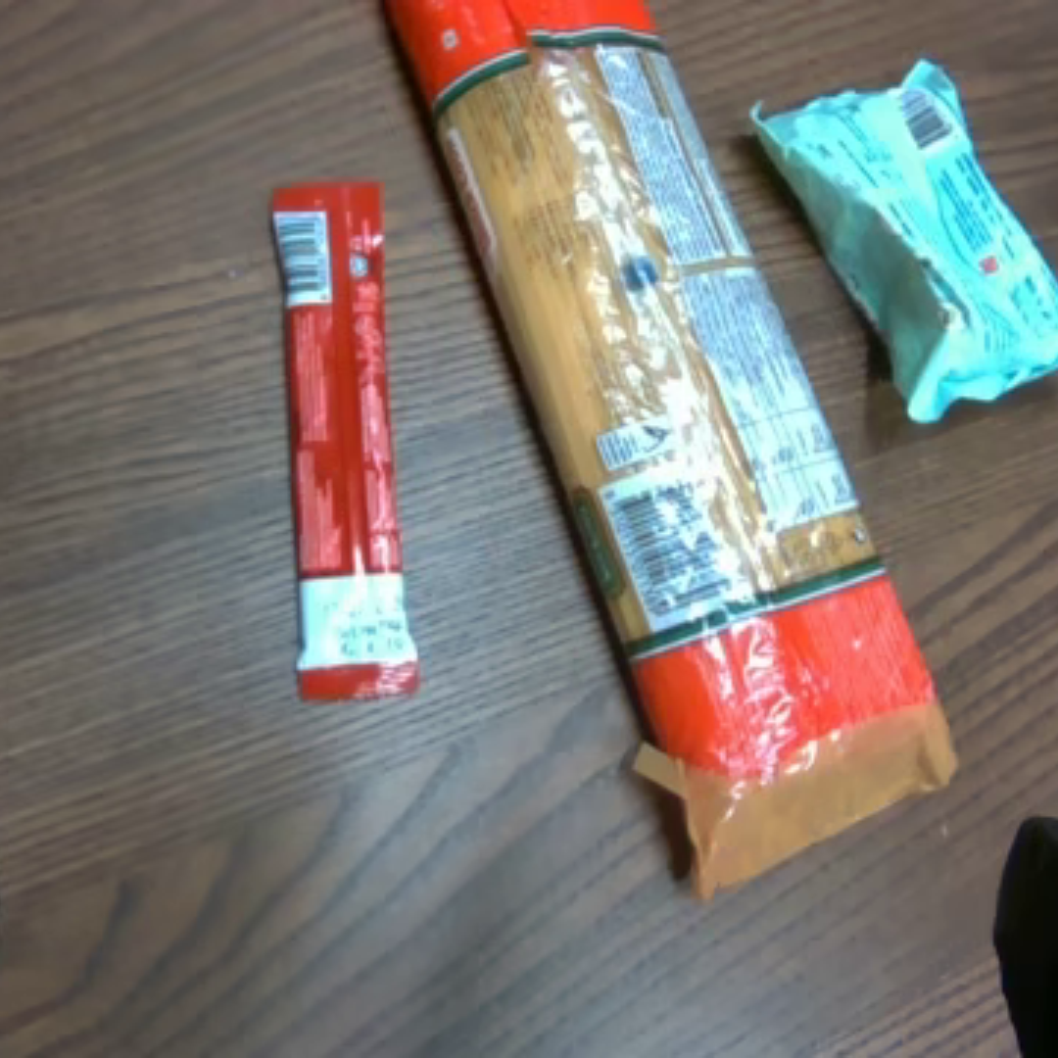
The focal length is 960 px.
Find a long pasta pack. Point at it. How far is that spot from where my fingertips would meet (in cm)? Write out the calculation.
Where the fingertips would meet: at (472, 869), depth: about 9.5 cm
Long pasta pack: at (777, 659), depth: about 26.5 cm
Ahead = object depth - fingertip depth = 26.5 - 9.5 = 17.0 cm
Right of the fingertips: about 8.3 cm
Down from the fingertips: about 0.2 cm
Distance = sqrt(ahead^2 + right^2 + down^2) = sqrt(17.0^2 + 8.3^2 + 0.2^2) = 18.9 cm
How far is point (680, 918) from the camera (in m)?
0.276
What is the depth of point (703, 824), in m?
0.261
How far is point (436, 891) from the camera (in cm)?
26.5
